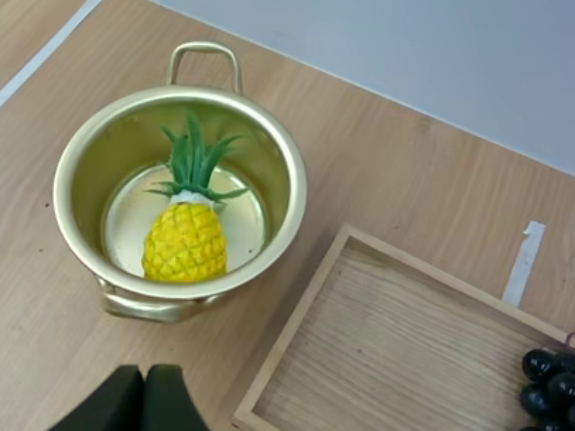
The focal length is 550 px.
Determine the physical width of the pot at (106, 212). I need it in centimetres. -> 16.4 centimetres
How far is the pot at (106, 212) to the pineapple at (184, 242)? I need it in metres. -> 0.094 metres
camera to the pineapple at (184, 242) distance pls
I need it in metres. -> 0.354 metres
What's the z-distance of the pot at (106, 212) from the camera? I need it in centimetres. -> 42.1 centimetres
